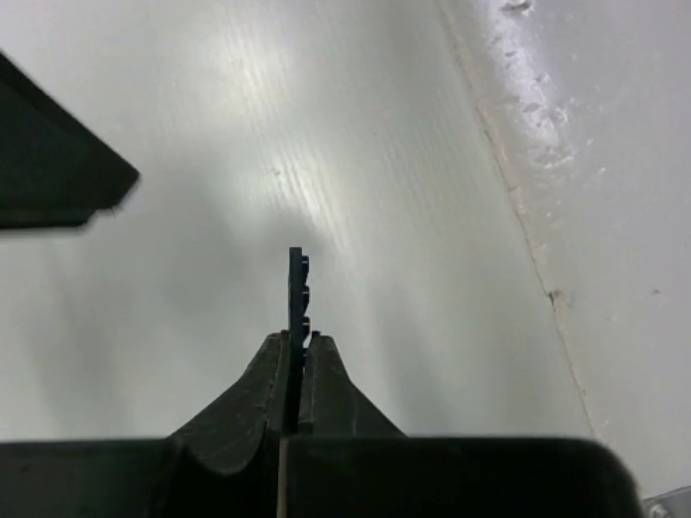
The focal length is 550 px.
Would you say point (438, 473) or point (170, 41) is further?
point (170, 41)

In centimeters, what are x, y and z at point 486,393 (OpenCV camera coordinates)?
(8.2, 7.9, 32.2)

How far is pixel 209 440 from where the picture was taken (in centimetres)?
7.7

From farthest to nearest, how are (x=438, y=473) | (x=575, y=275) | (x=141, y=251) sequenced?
1. (x=141, y=251)
2. (x=575, y=275)
3. (x=438, y=473)

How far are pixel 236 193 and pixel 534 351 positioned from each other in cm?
20.0

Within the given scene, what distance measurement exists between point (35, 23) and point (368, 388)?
31.1 centimetres

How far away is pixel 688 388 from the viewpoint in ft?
1.01

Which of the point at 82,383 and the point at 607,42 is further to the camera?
the point at 82,383

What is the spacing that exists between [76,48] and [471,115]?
9.80 inches

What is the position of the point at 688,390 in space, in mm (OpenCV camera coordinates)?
(192, 74, 309)

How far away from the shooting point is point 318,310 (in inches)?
12.99

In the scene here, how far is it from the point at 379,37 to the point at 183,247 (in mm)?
173

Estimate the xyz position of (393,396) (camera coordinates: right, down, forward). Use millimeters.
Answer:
(29, 82, 326)

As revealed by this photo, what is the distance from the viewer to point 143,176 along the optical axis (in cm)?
34.0

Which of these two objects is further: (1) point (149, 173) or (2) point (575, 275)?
(1) point (149, 173)

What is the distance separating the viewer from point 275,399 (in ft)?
0.31

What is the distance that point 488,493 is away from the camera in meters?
0.03

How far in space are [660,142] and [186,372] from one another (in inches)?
12.10

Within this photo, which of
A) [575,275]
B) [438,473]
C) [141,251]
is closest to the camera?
[438,473]

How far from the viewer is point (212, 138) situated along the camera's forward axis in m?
0.34

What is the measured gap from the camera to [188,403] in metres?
0.34

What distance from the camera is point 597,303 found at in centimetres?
31.4

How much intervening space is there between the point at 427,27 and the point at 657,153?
149 mm
